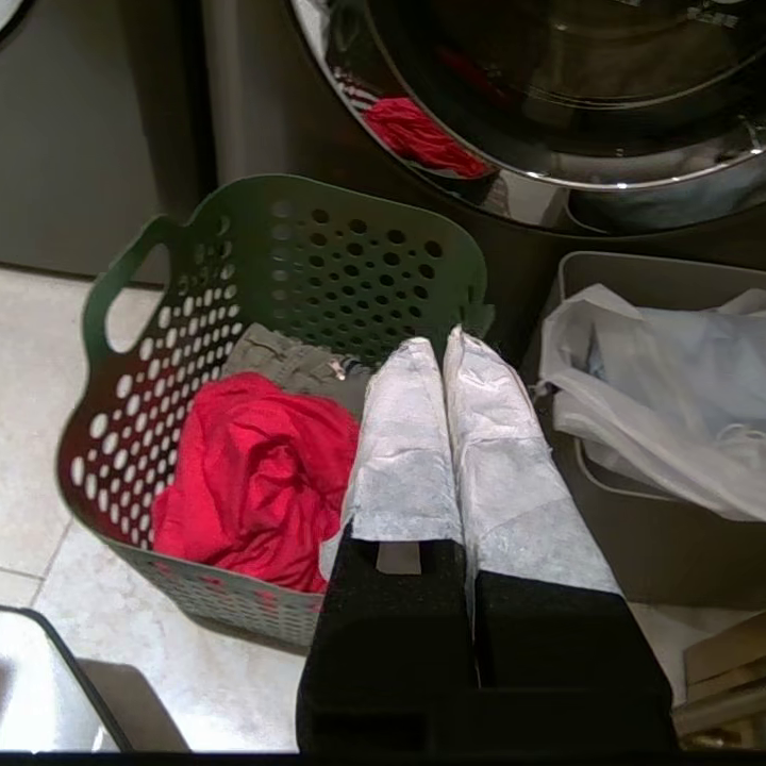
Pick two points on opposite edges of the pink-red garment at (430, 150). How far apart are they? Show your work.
Real span ≈ 10.4 cm
Opposite edges: (376, 103), (461, 177)
Span in pixels = √((461 - 376)² + (177 - 103)²) = 113 px
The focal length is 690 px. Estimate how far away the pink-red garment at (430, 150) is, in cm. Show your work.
Distance from the camera = focal length × real span / span in pixels = 690 × 10.4 / 113 = 63.5 cm
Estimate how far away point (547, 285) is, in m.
0.739
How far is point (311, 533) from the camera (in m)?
0.639
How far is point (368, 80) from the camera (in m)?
0.591
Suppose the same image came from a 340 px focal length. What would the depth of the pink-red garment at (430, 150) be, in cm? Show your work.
Distance from the camera = focal length × real span / span in pixels = 340 × 10.4 / 113 = 31.3 cm
